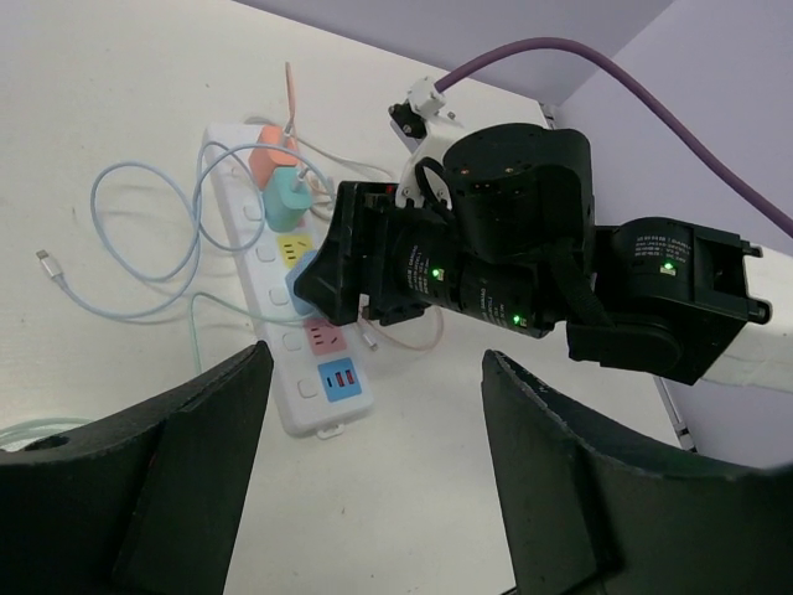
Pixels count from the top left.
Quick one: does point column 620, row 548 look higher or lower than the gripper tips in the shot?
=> lower
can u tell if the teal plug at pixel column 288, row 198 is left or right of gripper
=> left
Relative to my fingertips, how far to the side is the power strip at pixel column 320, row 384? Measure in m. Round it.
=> 0.06 to the left
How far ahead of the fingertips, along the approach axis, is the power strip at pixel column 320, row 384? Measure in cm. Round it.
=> 12
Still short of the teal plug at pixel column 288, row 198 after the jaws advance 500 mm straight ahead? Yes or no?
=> no
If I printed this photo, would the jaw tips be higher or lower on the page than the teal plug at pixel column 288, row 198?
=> lower
